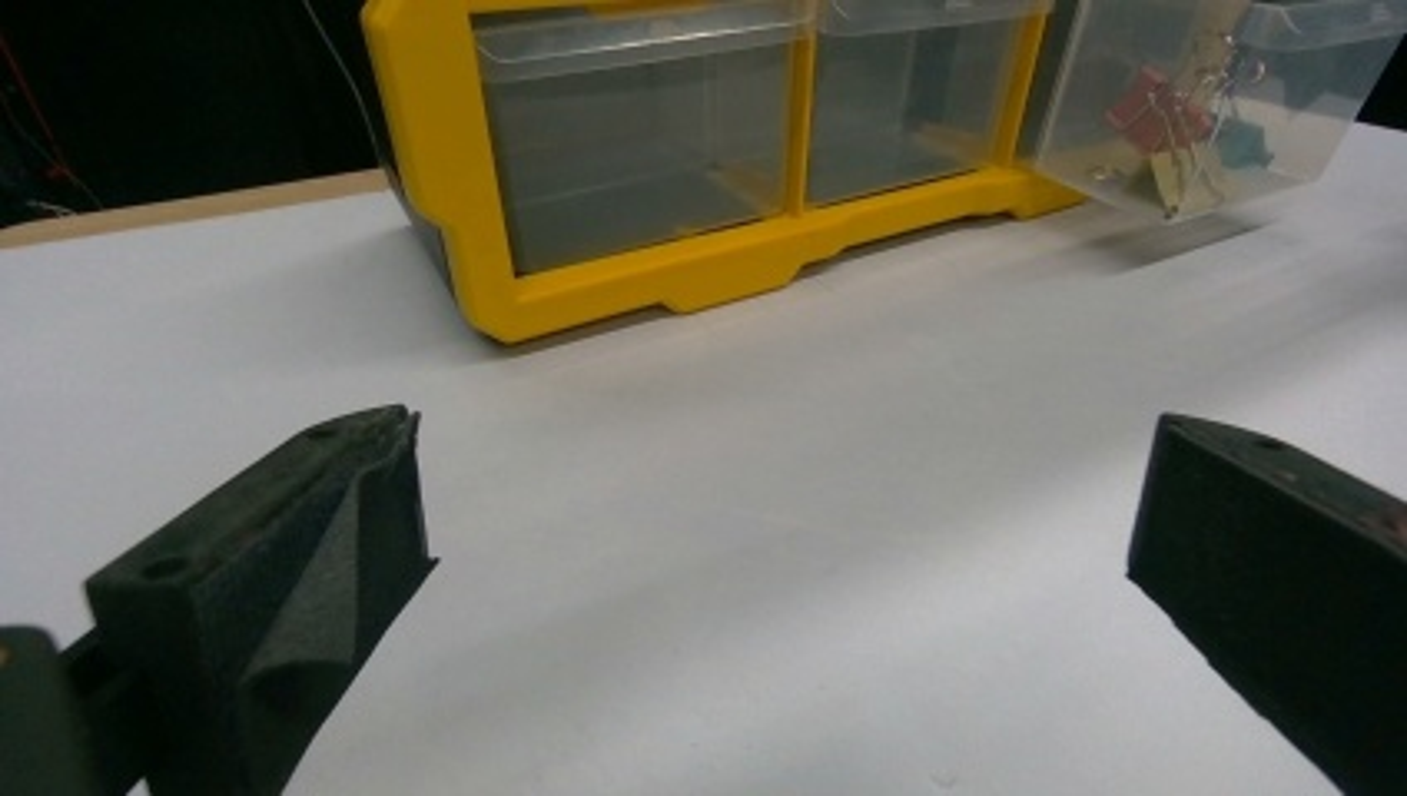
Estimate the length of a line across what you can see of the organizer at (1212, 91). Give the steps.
Physical size ≈ 13.1 cm
Edges: (1053, 111), (1355, 111)
Size in pixels = 1355 − 1053 = 302 px
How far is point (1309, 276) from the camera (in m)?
0.31
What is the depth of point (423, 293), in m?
0.29
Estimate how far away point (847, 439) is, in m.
0.22
